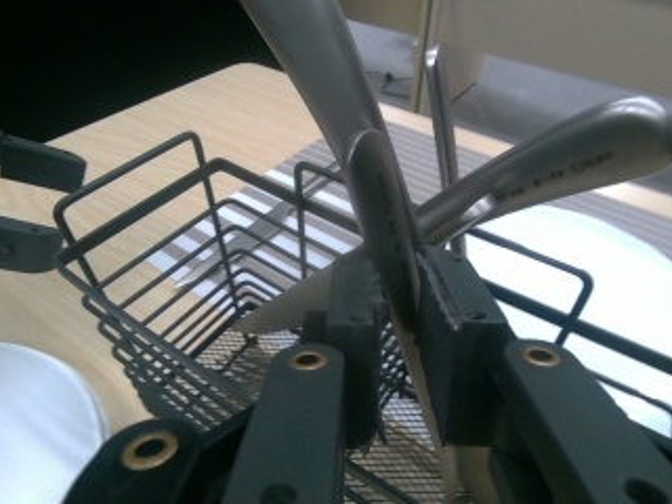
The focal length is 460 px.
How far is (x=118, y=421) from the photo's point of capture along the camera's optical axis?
25.5 centimetres

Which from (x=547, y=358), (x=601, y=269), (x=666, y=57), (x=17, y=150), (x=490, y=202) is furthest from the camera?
(x=666, y=57)

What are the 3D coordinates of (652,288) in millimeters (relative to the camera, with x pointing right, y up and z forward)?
(223, -26, 311)

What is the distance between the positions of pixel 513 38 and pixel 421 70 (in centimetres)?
35.1

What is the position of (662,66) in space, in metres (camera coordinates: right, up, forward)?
(0.944, 0.538, 1.270)

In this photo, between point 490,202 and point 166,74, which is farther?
point 166,74

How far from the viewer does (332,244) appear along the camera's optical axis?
14.19 inches

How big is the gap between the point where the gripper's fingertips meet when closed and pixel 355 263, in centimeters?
2.1

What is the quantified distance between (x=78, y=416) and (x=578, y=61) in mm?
1607

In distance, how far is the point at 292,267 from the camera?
341 mm

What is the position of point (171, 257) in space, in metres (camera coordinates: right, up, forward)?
(-0.124, -0.004, 0.351)

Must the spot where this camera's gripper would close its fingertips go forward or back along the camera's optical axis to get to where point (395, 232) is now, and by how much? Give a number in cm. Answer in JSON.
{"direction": "back", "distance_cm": 2.7}

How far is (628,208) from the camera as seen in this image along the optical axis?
393 millimetres

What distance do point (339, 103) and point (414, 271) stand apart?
0.036m

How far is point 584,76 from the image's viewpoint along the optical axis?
1407mm

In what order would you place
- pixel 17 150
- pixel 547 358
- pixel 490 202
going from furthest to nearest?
1. pixel 17 150
2. pixel 490 202
3. pixel 547 358

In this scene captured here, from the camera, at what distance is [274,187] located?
0.194m

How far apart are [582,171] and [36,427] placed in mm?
276

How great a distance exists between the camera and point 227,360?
0.282 meters

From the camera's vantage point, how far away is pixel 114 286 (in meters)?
0.328

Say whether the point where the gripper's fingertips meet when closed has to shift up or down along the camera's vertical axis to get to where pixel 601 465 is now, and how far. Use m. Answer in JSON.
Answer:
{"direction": "down", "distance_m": 0.016}

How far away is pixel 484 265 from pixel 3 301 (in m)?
0.339

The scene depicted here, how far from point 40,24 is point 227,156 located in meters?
0.913

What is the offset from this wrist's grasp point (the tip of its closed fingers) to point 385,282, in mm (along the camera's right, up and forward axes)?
(-4, 1, -21)

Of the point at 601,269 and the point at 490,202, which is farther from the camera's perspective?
the point at 601,269

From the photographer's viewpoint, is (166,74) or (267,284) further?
(166,74)

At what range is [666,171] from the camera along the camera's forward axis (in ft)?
5.358
